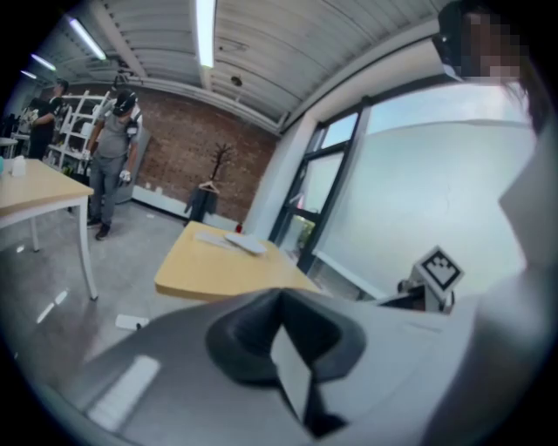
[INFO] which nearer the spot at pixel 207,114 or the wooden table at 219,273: The wooden table at 219,273.
